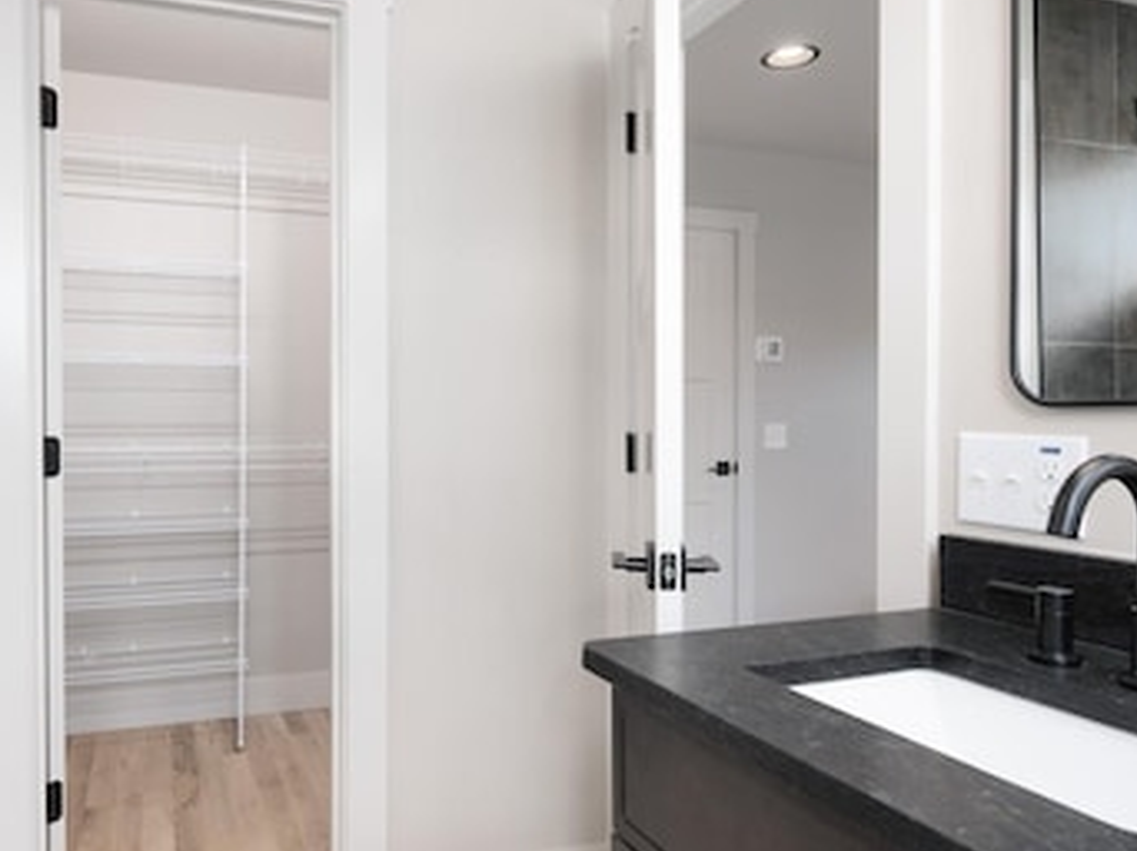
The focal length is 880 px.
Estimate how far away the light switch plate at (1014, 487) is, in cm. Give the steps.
Edges: (956, 455), (1091, 455)
Physical size: about 18.4 cm
Apparent size = 1091 - 956 = 135 px
Distance from the camera = focal length * physical size / apparent size = 880 * 18.4 / 135 = 119.9 cm
